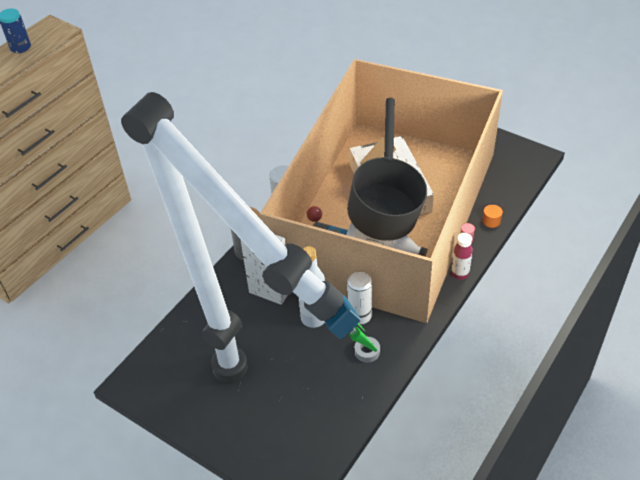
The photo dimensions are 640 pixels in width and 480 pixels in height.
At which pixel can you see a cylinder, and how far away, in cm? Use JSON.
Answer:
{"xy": [492, 216], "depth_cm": 211.9}

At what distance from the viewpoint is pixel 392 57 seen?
162.97 inches

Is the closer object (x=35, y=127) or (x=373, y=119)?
(x=373, y=119)

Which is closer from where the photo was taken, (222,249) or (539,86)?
(222,249)

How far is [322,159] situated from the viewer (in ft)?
7.252

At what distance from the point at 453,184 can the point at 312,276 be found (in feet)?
2.995

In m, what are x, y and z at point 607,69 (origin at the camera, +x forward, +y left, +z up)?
(4.014, -1.350, 0.801)

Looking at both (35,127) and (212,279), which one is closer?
(212,279)

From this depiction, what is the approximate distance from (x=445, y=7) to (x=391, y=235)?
9.176 ft

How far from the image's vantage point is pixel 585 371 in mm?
2602

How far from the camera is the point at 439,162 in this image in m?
2.301

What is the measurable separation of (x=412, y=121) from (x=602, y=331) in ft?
2.818

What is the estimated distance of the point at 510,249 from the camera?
3303 mm

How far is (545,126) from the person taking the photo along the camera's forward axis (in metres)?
3.766

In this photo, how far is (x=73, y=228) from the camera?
332.4 centimetres

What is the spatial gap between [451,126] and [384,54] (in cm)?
195.8

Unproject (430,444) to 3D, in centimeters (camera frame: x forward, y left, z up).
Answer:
(276.8, -35.8, -66.2)

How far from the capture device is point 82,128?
123.23 inches
